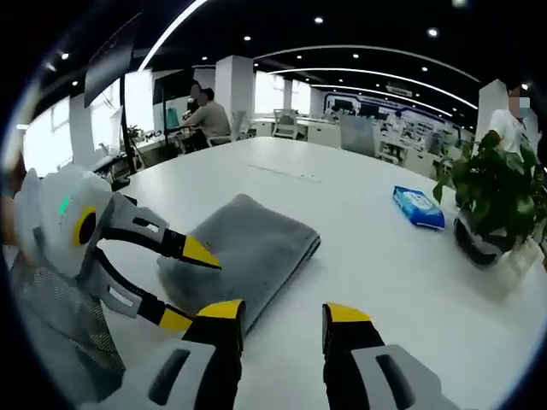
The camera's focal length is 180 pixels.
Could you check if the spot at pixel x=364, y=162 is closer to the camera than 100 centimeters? yes
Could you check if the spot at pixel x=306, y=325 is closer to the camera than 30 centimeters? yes
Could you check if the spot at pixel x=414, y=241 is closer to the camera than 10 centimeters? no
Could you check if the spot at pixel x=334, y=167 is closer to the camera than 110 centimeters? yes
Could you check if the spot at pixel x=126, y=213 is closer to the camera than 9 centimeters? no
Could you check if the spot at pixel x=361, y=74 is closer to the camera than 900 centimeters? yes
